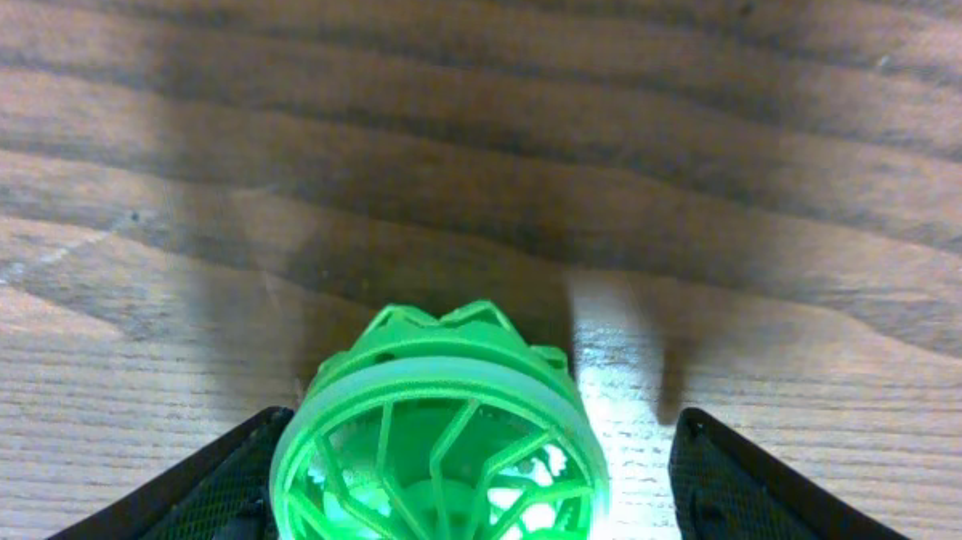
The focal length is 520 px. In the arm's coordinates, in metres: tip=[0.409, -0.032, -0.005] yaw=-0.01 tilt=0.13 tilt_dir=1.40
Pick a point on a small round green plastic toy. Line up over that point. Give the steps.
Small round green plastic toy: pixel (441, 449)
Where the gripper would land: (470, 436)
Offset right in the picture ≈ -0.004 m
Offset up in the picture ≈ 0.013 m (as if seen from straight overhead; perspective puts the point's pixel below the landing spot)
Picture right, in the arm's axes = (cos(yaw), sin(yaw)) = (cos(-0.01), sin(-0.01)) = (1.000, -0.010)
Picture up, in the arm's axes = (-sin(yaw), cos(yaw)) = (0.010, 1.000)
Move = offset right × picture right + offset up × picture up = -0.004 × (1.000, -0.010) + 0.013 × (0.010, 1.000) = (-0.004, 0.013) m
Target = tip + move = (0.409, -0.032) + (-0.004, 0.013) = (0.405, -0.019) m
Length of the move = √((-0.004)² + 0.013²) = 0.014 m
Lined up before the move (within 0.02 m)? 0.014 < 0.02, so yes
